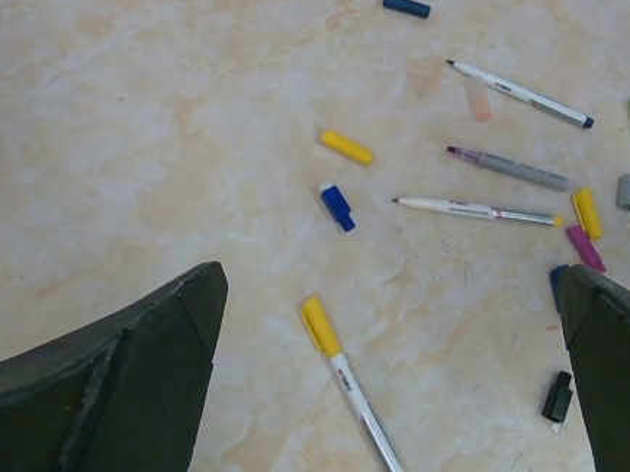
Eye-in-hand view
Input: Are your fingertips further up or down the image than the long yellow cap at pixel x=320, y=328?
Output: The fingertips are further up in the image.
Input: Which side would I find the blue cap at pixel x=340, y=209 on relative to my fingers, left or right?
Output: Going by the photo, left.
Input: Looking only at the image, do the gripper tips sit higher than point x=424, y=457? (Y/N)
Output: Y.
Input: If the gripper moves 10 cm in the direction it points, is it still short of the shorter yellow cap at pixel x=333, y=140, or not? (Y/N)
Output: Y.
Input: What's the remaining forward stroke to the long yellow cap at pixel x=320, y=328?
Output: The long yellow cap at pixel x=320, y=328: 98 mm.
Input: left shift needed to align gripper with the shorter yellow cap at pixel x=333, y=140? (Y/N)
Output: Y.
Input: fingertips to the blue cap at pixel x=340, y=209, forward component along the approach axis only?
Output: Roughly 179 mm.
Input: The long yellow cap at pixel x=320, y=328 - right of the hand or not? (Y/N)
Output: N.
